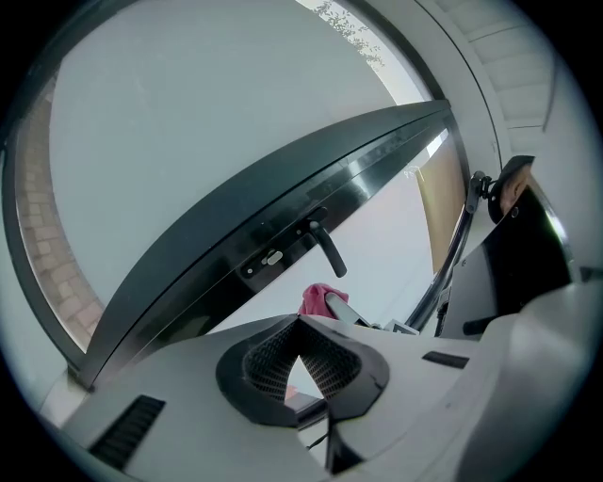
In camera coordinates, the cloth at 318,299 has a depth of 264 mm.
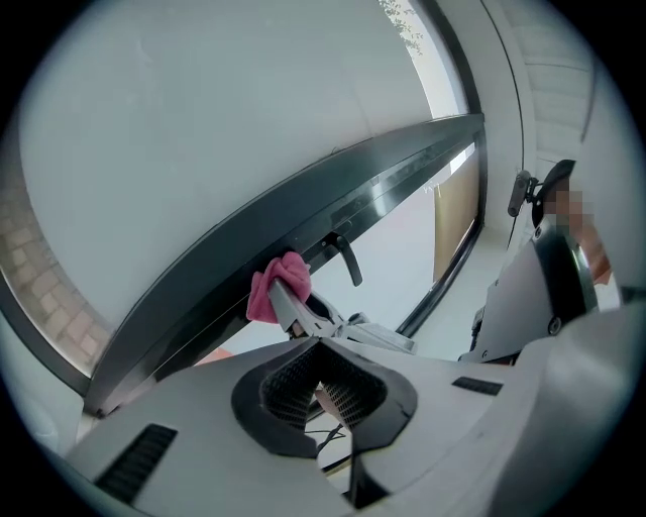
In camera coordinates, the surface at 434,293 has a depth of 773 mm.
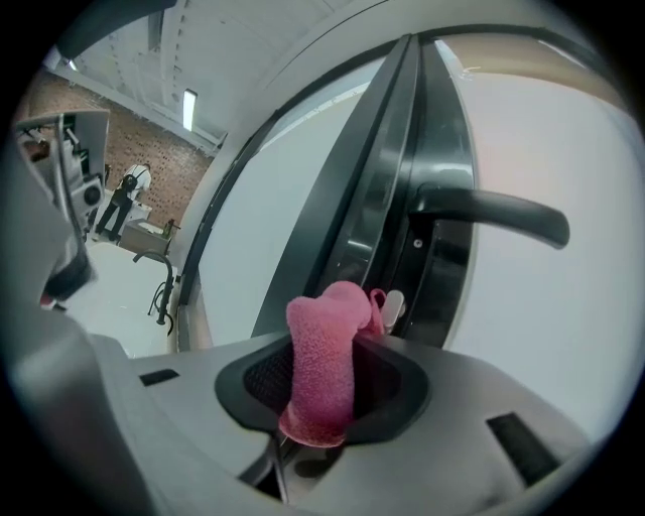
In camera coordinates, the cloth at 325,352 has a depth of 84 mm.
